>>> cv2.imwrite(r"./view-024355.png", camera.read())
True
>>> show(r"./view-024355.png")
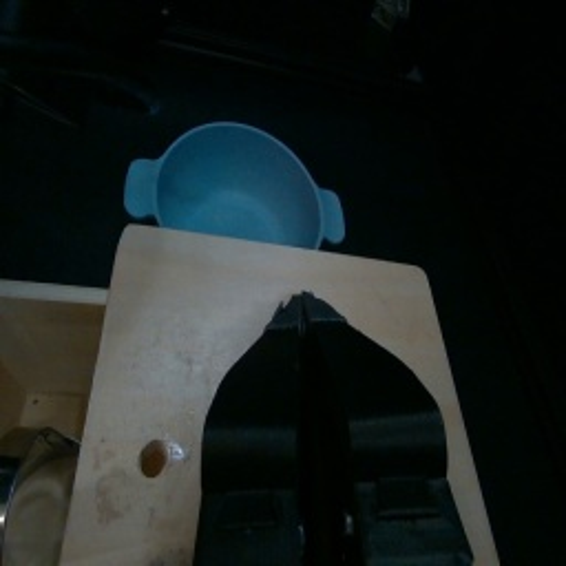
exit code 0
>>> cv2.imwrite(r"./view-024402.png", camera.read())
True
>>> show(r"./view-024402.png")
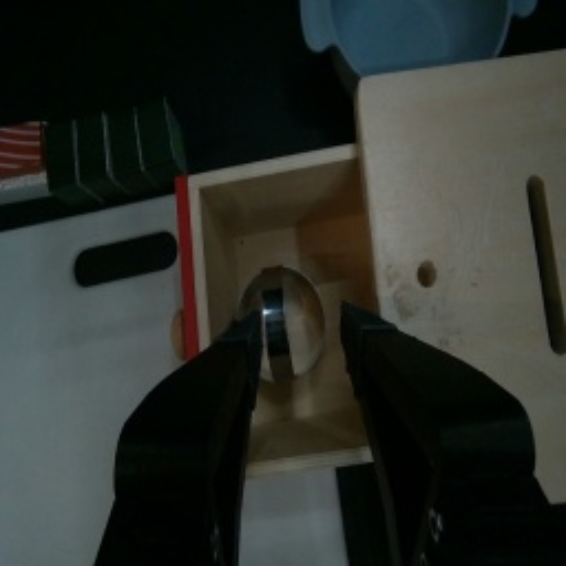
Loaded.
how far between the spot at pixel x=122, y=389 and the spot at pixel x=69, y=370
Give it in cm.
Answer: 4 cm
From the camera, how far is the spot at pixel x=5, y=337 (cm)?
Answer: 27 cm
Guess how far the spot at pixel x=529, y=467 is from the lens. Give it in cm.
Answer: 7 cm
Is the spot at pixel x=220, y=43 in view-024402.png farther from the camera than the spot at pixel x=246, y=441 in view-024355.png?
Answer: Yes
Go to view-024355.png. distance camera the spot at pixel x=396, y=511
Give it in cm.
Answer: 7 cm
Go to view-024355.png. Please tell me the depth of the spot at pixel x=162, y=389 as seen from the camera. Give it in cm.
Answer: 12 cm
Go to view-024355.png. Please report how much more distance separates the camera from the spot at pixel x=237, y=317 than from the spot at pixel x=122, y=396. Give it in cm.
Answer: 2 cm
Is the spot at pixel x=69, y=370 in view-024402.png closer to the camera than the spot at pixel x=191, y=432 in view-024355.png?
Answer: No
